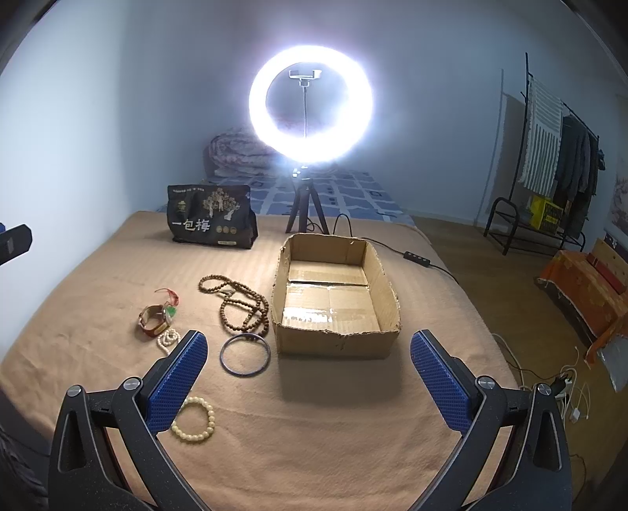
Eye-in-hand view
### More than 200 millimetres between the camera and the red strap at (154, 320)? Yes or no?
yes

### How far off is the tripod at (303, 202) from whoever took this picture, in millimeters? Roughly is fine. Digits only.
538

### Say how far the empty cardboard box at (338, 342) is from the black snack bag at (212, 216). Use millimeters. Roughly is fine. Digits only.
425

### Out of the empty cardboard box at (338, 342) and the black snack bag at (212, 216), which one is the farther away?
black snack bag

